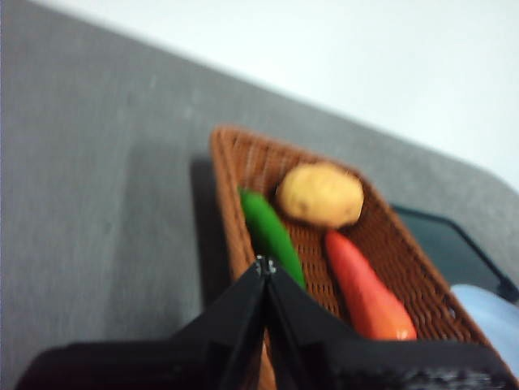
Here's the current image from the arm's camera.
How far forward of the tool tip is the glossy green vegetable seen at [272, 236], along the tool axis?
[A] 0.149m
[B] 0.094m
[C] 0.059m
A
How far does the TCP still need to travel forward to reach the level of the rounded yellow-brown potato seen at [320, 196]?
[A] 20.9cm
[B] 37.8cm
A
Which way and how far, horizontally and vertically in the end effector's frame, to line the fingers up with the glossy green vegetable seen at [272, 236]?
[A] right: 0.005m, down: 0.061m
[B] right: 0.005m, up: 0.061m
A
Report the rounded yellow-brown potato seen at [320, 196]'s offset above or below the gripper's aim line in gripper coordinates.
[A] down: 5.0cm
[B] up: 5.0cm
A
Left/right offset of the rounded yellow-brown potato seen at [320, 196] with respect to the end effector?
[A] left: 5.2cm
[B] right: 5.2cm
B
